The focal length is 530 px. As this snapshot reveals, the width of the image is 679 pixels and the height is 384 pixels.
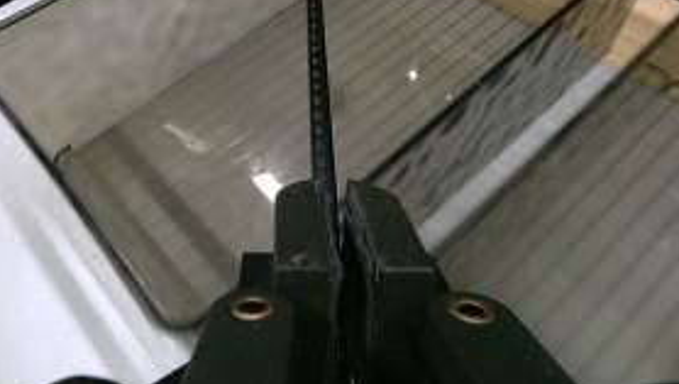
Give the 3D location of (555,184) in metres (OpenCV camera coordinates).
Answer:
(0.093, -0.003, 0.242)

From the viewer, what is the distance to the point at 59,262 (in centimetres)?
22.5

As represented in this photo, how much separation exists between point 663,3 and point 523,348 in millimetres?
271

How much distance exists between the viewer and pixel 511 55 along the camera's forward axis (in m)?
0.18

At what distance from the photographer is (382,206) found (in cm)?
9.3

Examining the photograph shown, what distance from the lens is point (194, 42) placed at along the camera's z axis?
0.27 m

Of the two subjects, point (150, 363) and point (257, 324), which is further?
point (150, 363)

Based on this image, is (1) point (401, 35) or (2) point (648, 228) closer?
(2) point (648, 228)

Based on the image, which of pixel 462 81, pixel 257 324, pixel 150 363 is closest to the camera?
pixel 257 324

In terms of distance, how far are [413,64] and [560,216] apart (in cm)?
10.4

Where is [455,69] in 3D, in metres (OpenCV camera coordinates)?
(0.058, -0.062, 0.276)

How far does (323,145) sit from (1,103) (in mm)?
132

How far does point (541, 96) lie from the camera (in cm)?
24.0

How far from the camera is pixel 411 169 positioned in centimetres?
17.4

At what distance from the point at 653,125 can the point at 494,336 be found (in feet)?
0.77

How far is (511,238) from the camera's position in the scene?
22.9cm

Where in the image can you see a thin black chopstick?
(316, 74)

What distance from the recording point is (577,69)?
25.5 centimetres
